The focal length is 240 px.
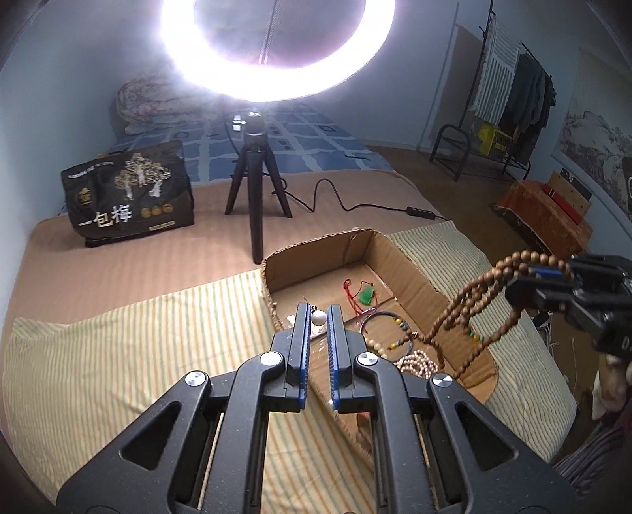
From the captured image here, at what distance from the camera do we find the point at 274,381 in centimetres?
7.2

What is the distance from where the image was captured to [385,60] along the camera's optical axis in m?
1.301

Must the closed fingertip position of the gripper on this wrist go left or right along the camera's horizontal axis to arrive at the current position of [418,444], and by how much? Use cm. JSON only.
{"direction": "right", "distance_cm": 2.5}

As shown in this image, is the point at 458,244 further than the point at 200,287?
Yes

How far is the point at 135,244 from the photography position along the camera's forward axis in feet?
1.054

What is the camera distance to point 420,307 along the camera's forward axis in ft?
0.923

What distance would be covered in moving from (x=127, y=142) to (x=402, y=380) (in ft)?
3.572

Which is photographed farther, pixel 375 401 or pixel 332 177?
pixel 332 177

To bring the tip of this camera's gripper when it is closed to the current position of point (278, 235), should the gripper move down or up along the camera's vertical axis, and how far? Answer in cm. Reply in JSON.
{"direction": "up", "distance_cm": 5.7}

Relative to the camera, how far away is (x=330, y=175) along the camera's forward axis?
559mm

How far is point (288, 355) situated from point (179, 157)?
1.114 ft

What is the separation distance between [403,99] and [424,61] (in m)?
0.403

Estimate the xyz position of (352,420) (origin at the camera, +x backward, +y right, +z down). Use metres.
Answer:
(-0.196, 0.035, 0.168)

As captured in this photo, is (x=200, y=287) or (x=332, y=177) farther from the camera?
(x=332, y=177)

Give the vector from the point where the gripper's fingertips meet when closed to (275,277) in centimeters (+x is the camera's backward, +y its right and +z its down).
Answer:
(-15.2, -4.8, -0.2)

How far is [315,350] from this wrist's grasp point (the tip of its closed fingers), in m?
0.141

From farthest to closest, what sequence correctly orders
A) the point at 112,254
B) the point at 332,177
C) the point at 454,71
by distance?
the point at 454,71 > the point at 332,177 > the point at 112,254

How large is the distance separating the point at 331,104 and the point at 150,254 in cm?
158.3

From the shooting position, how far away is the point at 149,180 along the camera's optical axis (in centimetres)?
29.7

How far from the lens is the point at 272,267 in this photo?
270 mm

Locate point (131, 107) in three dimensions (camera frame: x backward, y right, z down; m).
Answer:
(-0.633, -0.742, -0.568)

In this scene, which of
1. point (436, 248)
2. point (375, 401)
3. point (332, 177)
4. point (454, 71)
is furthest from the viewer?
point (454, 71)

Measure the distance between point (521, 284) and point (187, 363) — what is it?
0.299m

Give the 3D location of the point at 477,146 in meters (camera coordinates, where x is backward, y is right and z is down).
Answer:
(-1.591, 1.352, -0.870)

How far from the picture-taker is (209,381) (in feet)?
0.217

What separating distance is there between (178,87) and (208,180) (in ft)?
1.972

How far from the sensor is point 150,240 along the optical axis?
334 millimetres
